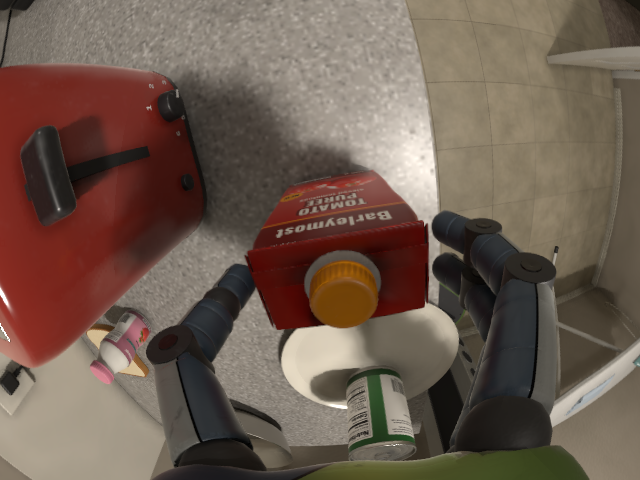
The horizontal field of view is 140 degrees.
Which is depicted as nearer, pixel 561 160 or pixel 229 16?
pixel 229 16

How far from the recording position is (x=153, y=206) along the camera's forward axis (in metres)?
0.139

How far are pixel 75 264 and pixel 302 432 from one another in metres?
0.484

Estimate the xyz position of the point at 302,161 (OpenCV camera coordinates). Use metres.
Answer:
(-0.014, -0.064, 0.206)

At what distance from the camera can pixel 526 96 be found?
87.4 centimetres

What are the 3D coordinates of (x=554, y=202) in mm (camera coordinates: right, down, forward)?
(1364, -218, 1087)

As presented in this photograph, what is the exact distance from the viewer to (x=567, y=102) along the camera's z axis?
0.839 m

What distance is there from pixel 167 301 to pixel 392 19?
371mm

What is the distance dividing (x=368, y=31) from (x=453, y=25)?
3.752 feet

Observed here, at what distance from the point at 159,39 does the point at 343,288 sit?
0.260 meters

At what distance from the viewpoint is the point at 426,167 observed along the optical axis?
0.668ft

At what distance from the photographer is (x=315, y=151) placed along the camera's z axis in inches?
7.98

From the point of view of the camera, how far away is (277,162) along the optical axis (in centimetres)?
20.7

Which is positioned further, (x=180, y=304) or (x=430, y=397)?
(x=430, y=397)

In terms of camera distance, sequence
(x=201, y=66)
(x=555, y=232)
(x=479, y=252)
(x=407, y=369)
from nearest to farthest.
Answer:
(x=479, y=252), (x=201, y=66), (x=407, y=369), (x=555, y=232)

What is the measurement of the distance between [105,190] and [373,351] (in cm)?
29.6

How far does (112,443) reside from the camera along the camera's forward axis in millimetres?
303

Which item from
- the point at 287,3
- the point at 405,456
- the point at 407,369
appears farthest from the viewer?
the point at 407,369

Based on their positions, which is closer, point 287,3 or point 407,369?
point 287,3

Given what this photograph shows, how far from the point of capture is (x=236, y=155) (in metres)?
0.205

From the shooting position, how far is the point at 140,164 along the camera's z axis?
0.420ft

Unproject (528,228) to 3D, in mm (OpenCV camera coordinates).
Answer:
(1184, -65, 1164)

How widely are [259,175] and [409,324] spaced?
0.216 m
